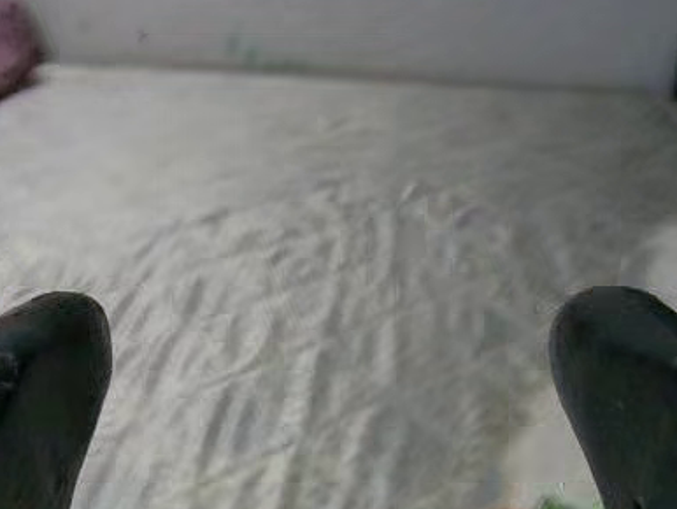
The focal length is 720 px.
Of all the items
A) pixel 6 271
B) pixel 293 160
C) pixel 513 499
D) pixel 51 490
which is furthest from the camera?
pixel 293 160

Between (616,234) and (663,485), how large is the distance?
2.892 ft

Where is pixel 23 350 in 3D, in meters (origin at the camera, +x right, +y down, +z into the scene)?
(-0.033, 0.010, 0.072)

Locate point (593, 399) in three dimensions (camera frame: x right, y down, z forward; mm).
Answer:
(32, 18, 91)

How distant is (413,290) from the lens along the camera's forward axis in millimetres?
773

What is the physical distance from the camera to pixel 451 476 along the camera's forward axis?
55.0cm

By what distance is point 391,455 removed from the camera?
0.565m

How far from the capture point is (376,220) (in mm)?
908

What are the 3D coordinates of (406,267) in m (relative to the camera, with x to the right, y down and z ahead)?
(0.074, 0.015, 0.811)

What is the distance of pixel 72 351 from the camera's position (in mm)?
84

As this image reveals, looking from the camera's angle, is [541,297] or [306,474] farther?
[541,297]

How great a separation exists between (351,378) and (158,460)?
0.618 feet

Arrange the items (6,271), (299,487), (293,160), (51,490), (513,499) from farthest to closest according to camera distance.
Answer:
(293,160) → (6,271) → (299,487) → (513,499) → (51,490)

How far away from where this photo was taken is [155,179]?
98.2cm

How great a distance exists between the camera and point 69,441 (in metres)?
0.084

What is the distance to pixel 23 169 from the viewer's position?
1004 mm

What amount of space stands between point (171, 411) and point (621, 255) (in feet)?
1.819

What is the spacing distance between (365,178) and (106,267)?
1.292 feet

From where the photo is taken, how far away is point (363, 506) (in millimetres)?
519

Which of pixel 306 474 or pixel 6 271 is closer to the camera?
pixel 306 474

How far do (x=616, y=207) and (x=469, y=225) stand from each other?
8.25 inches

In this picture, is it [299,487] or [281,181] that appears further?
[281,181]
